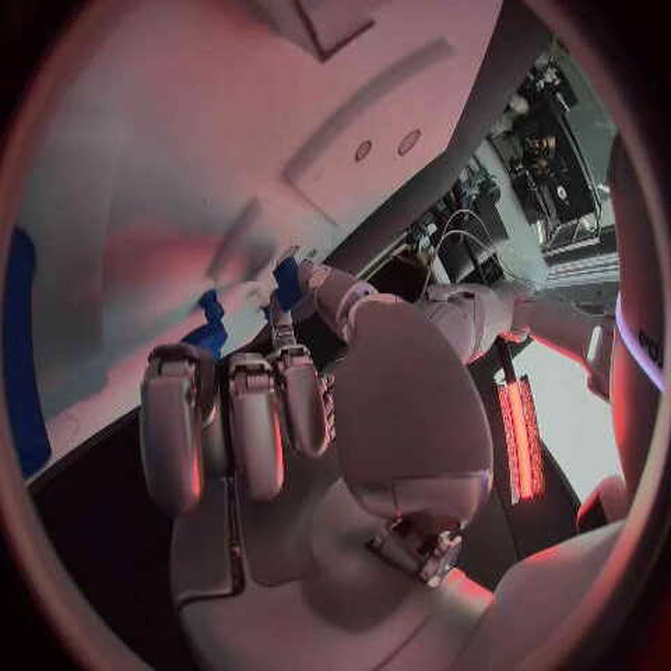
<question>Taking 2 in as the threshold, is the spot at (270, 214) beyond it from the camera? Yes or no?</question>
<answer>yes</answer>
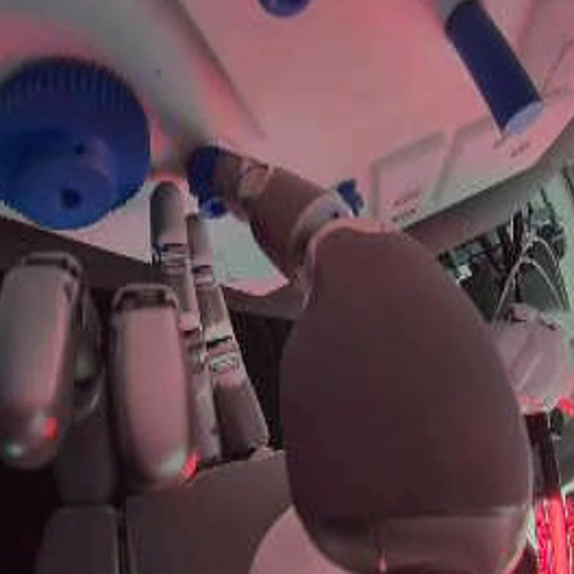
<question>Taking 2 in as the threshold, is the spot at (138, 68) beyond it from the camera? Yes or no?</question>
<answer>yes</answer>
